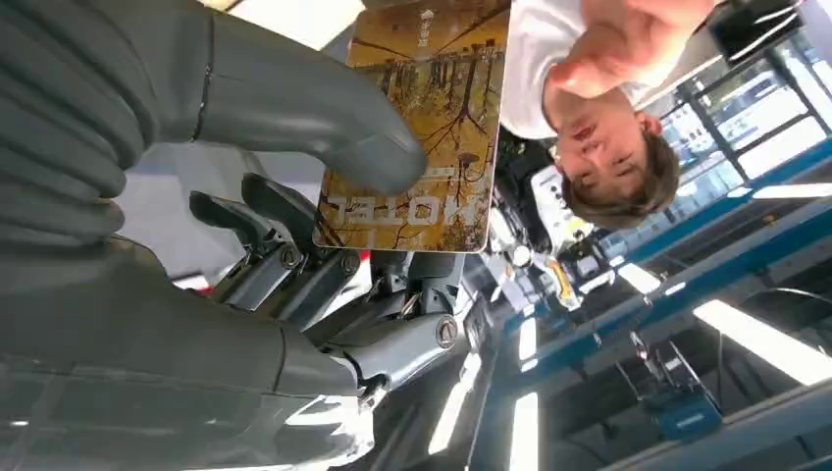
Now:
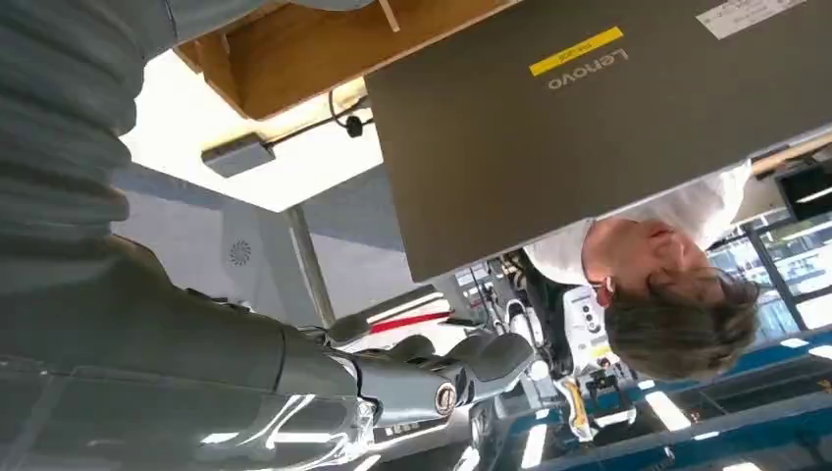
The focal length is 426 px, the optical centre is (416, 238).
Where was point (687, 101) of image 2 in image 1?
out of view
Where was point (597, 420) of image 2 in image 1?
[581, 288]
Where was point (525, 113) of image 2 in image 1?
out of view
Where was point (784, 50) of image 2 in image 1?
out of view
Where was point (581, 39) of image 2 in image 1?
out of view
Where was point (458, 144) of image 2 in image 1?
out of view
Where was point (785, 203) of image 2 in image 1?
[720, 53]
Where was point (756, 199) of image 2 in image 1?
[693, 54]
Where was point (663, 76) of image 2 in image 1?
out of view
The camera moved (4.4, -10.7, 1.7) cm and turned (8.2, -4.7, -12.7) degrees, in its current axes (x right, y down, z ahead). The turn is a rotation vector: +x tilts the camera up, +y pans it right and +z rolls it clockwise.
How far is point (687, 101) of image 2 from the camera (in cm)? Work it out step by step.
In image 1: out of view, so can't triangulate
Depth by eye ≈ 28.6 cm
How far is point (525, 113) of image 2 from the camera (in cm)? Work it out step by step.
In image 1: out of view, so can't triangulate
Depth by eye ≈ 33.1 cm
